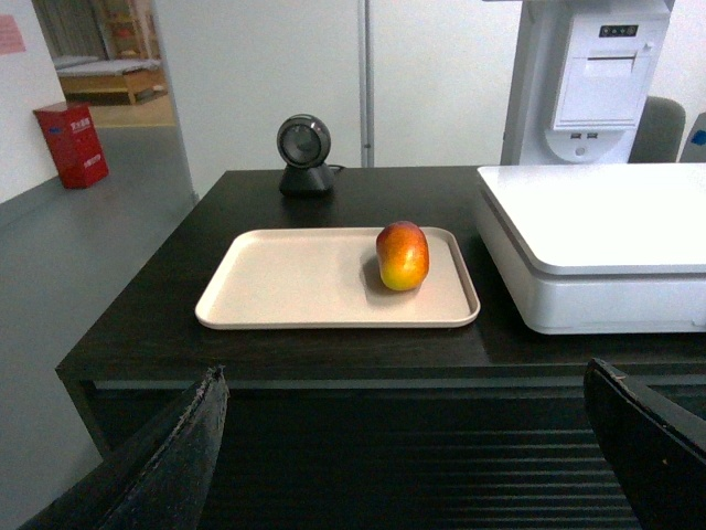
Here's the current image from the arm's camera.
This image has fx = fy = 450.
Along the gripper's forward direction, how far do the fingertips have left to the mango at [402, 256]? Tell me briefly. -> 35.0 cm along the approach axis.
